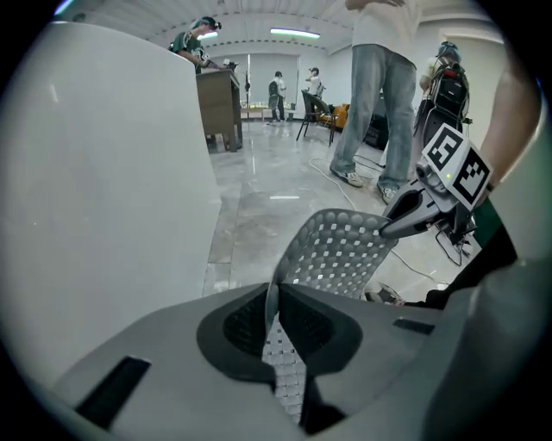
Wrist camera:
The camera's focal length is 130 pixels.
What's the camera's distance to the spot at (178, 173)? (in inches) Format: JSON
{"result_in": 10.0}

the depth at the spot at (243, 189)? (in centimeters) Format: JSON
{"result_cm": 68.8}

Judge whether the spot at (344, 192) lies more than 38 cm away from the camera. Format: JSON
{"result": true}

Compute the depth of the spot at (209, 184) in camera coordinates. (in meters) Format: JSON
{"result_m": 0.453}

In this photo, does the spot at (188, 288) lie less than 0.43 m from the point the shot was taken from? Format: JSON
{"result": true}

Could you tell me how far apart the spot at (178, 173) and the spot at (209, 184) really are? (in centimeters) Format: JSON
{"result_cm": 20.3}

